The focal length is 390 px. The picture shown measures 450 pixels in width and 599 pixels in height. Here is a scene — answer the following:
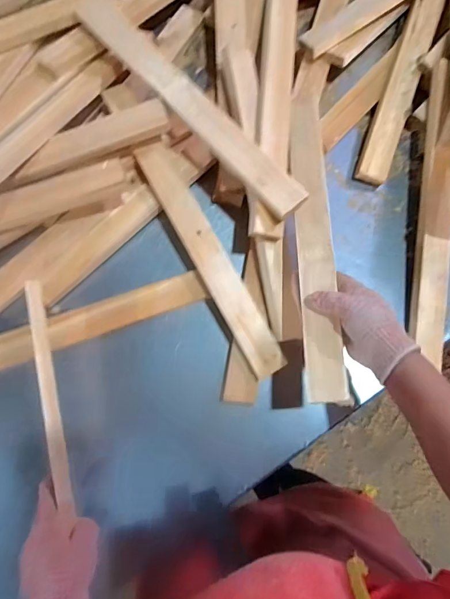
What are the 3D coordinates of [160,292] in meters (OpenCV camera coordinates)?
(-0.102, -0.011, 0.612)

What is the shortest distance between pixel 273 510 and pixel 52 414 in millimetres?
415

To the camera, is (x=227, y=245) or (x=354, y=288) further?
(x=227, y=245)

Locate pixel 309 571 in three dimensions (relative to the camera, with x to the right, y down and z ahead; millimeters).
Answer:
(60, 193, 274)

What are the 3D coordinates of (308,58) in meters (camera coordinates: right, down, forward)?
(0.149, -0.431, 0.692)

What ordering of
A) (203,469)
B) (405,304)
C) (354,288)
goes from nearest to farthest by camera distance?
1. (354,288)
2. (203,469)
3. (405,304)

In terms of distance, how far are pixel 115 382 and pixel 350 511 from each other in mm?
415

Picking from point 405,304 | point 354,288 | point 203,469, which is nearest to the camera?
point 354,288

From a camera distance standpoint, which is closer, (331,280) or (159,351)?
(331,280)

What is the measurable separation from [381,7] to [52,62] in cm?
58.2

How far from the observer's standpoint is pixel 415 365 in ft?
1.43

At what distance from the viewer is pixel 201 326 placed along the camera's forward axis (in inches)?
24.50

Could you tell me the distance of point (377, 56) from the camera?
2.392ft

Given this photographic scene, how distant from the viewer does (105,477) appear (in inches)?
22.97

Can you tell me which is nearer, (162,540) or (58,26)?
(162,540)

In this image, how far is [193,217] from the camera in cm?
61.5

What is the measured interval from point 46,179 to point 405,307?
0.61m

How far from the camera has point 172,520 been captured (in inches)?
22.28

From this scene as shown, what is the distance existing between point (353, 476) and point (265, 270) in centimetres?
104.5

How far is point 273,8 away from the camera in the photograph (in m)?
0.66

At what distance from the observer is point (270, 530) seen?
2.142 ft

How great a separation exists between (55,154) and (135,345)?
1.071 feet

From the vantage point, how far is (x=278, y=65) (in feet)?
2.09
